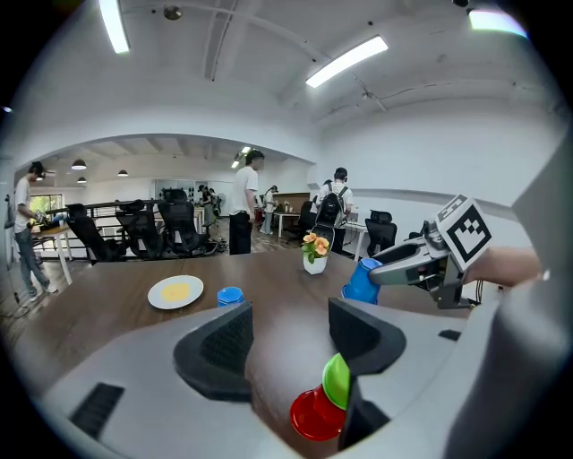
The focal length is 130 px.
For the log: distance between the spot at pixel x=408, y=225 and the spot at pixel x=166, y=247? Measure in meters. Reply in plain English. Looks like 3.62 m.
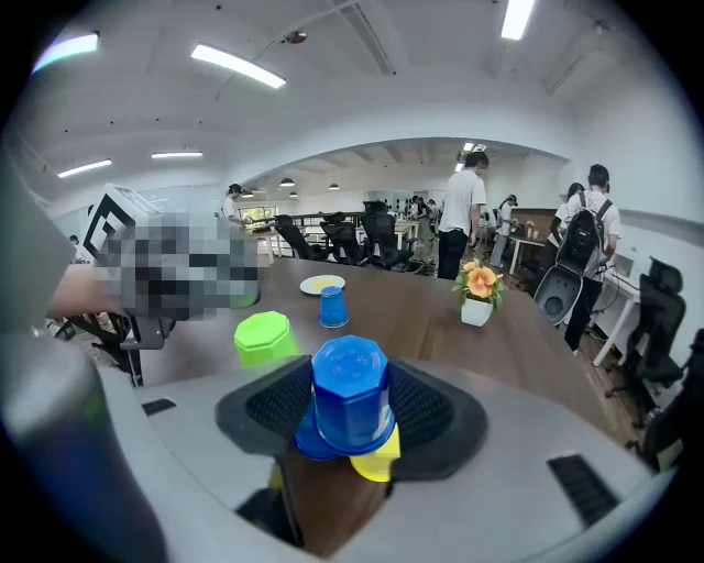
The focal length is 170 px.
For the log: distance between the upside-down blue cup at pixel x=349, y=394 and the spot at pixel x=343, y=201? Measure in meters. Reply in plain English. Looks like 5.11 m.
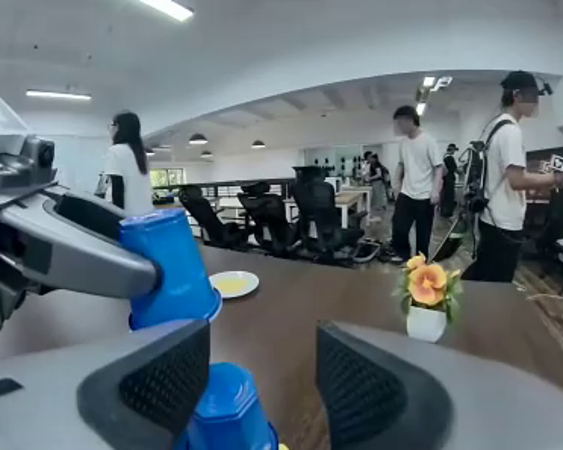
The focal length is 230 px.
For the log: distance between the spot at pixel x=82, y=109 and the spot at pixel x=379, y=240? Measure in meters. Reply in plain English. Looks like 6.52 m.
